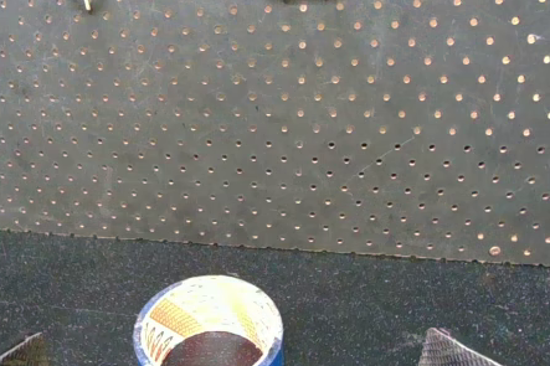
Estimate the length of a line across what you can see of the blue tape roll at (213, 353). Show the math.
Physical span ≈ 8.4 cm
Endpoints: (135, 353), (282, 353)
Span in the image = 282 − 135 = 147 px
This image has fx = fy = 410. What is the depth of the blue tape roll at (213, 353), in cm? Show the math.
Depth = focal length × physical span ÷ span in the image = 410 × 8.4 ÷ 147 = 23.4 cm
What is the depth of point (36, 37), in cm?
34.1
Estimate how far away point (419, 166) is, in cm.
32.3
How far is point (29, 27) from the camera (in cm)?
33.9
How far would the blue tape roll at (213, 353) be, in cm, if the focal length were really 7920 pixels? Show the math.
Depth = focal length × physical span ÷ span in the image = 7920 × 8.4 ÷ 147 = 452.6 cm
